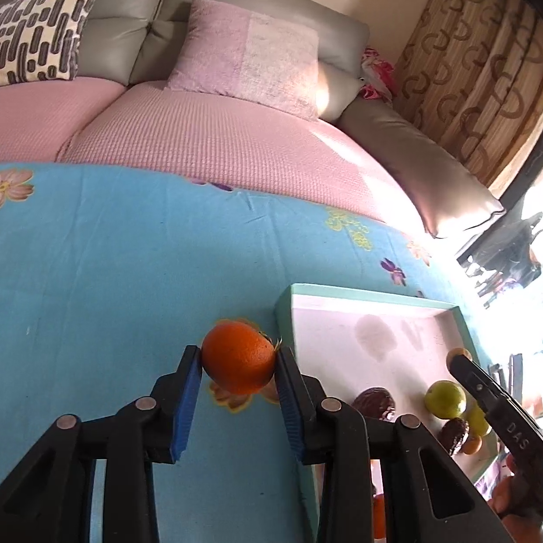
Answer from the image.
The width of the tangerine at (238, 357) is 1.3 in.
